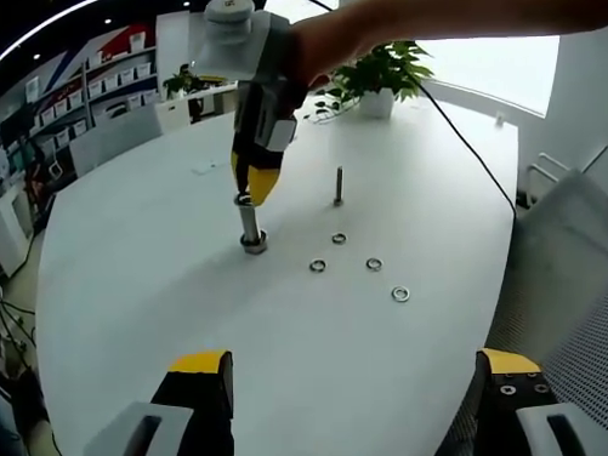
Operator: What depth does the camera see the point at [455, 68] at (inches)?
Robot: 67.5 in.
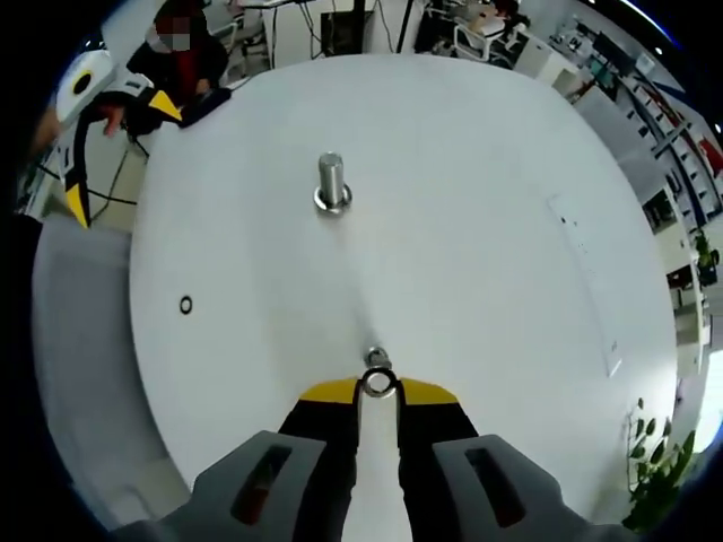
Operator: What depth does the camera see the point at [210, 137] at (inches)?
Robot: 9.9 in.
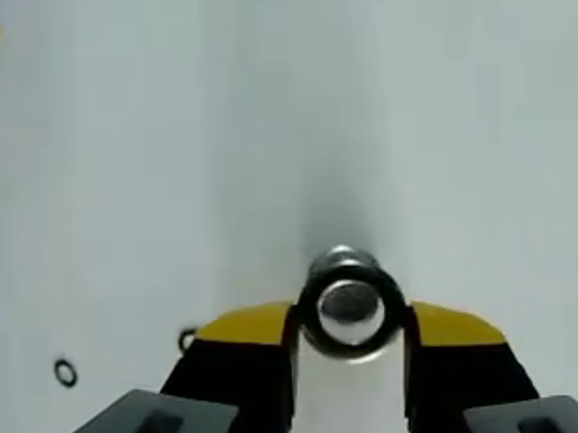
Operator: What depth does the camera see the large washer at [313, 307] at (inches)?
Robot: 5.3 in.
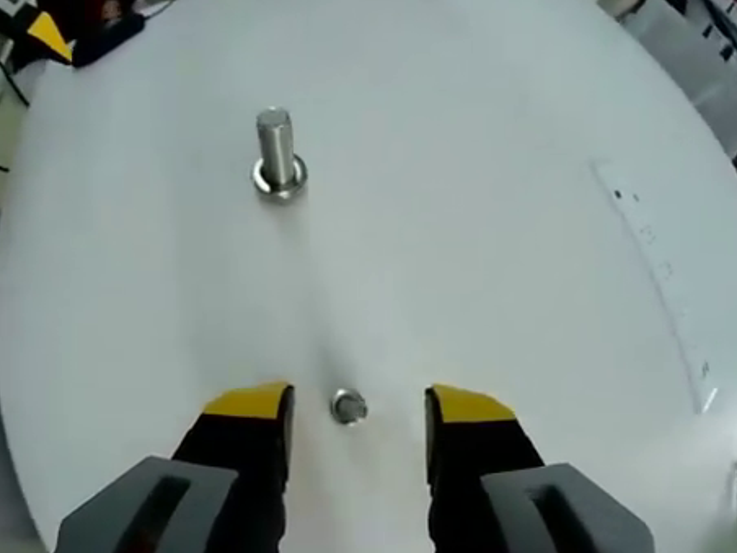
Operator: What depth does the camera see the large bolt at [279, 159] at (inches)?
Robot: 7.4 in.
